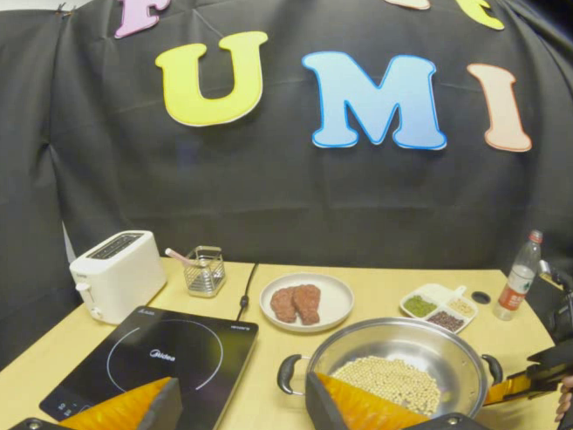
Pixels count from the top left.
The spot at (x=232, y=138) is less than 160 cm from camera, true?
yes

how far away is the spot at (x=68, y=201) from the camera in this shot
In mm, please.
about 838 mm

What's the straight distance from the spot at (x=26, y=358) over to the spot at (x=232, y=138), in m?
about 0.862 m

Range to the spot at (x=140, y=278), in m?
about 0.598 m

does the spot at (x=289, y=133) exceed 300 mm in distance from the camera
yes

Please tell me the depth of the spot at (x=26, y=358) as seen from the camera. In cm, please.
about 34.0 cm

